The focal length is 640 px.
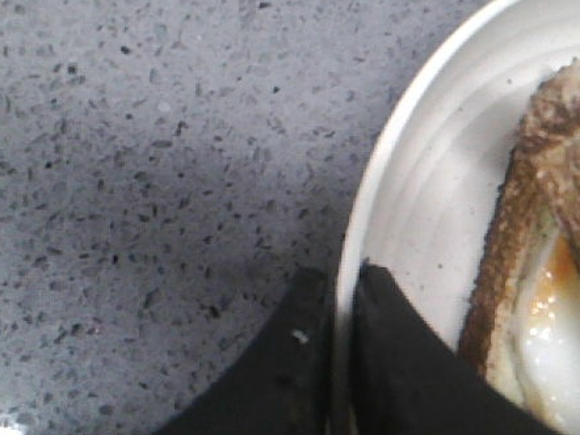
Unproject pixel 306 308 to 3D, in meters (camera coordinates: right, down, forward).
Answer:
(0.003, 0.014, 0.104)

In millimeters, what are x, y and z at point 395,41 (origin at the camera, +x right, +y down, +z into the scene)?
(27, -45, 159)

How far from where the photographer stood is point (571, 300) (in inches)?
5.39

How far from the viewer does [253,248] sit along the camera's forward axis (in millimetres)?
142

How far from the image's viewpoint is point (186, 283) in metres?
0.137

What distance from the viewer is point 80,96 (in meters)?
0.139

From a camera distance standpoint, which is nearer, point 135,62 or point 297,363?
point 297,363

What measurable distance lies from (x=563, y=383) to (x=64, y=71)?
126 mm

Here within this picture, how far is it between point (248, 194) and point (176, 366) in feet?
0.125

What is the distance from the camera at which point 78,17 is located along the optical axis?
0.463 feet

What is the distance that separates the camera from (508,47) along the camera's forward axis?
149mm

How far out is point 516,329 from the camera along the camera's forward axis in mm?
139

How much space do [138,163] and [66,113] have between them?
0.018m

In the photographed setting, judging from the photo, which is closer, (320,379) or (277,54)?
(320,379)

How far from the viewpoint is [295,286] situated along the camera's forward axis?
11.3 cm

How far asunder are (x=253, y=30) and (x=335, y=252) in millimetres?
56

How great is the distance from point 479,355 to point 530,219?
32 millimetres

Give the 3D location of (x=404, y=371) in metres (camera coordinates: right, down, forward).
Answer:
(0.014, 0.019, 0.082)

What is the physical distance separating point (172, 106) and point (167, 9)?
0.076 feet

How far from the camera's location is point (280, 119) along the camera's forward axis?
14.8 centimetres

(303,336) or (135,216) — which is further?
(135,216)
